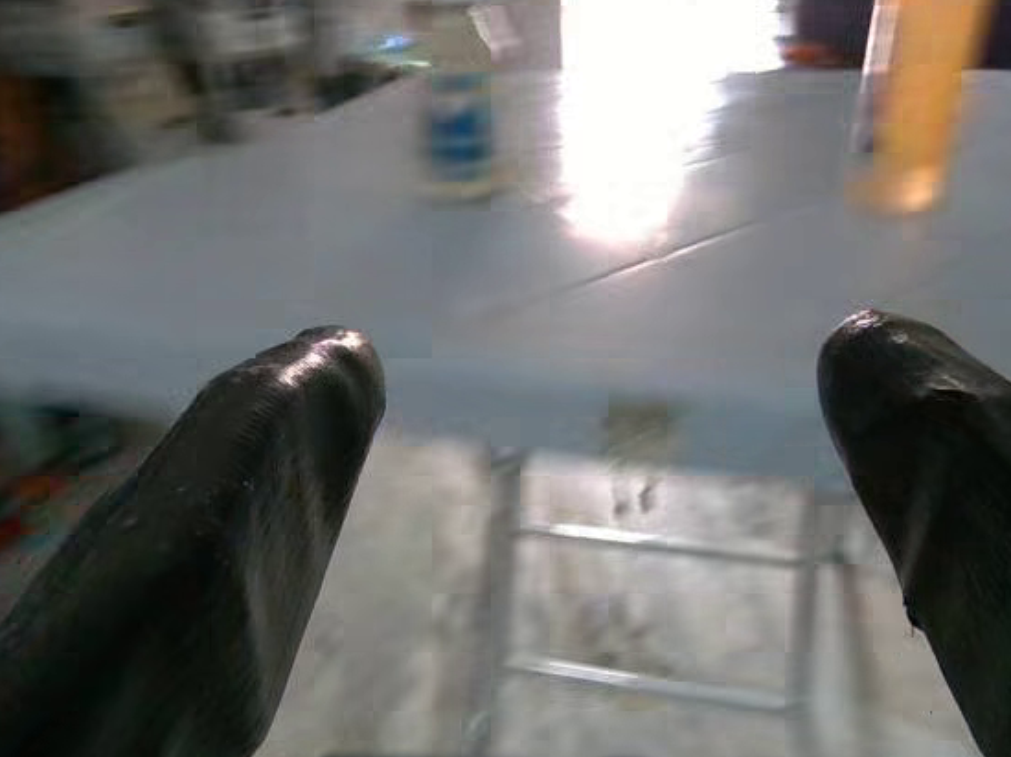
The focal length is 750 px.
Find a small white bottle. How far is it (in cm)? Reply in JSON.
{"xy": [462, 54], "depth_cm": 43.2}
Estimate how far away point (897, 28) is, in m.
0.41
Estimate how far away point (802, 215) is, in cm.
44.3
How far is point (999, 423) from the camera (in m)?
0.07
